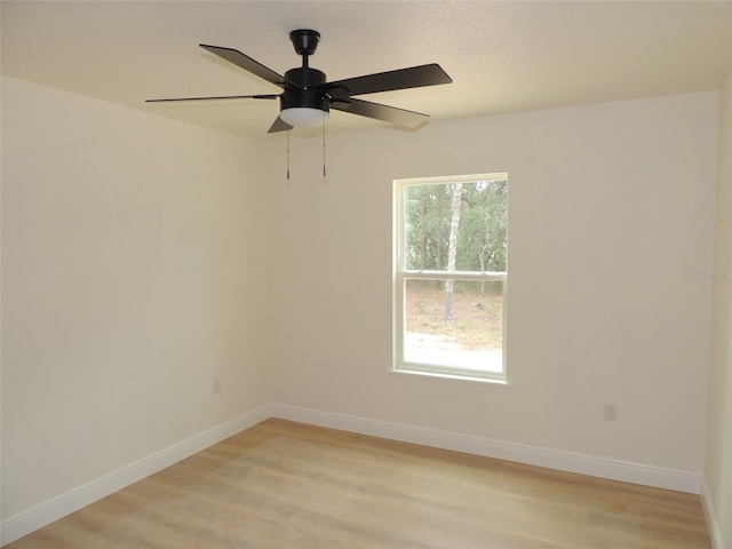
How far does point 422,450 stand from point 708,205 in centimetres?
252

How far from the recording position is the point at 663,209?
306cm

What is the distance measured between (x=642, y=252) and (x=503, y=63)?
1555mm

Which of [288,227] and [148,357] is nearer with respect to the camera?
[148,357]

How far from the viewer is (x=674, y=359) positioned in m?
3.08

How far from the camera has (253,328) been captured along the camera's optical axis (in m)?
4.31

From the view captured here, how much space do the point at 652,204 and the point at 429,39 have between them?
1876 millimetres

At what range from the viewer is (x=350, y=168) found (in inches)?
159

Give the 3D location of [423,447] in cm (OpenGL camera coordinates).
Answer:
(44, -133, -380)

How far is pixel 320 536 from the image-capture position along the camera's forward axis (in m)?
2.66

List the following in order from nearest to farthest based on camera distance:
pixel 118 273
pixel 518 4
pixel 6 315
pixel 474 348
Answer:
pixel 518 4, pixel 6 315, pixel 118 273, pixel 474 348

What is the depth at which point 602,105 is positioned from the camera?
3176 millimetres

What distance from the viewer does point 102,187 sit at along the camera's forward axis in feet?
10.0

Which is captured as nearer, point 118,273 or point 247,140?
point 118,273

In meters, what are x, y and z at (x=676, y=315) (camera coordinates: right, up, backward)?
(1.92, -0.25, -3.06)

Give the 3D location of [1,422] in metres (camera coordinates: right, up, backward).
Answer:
(-1.89, -0.77, -2.56)

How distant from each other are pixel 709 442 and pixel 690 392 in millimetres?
298

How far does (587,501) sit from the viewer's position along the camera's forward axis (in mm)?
2984

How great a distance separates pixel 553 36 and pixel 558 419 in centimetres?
246

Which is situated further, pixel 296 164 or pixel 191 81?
pixel 296 164

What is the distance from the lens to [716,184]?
9.58 ft

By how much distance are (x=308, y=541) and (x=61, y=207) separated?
2.31 metres

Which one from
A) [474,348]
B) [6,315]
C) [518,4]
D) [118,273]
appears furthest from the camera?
[474,348]
